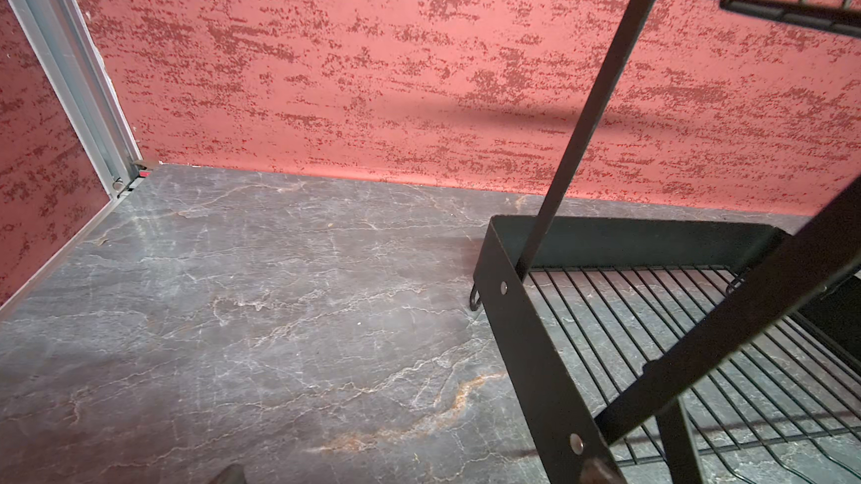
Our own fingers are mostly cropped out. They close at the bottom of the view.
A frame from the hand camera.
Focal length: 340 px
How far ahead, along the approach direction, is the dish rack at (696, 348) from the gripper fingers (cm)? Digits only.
2.0

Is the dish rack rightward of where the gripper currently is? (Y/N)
Y

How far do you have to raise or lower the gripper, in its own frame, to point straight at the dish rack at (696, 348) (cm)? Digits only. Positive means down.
-2.8

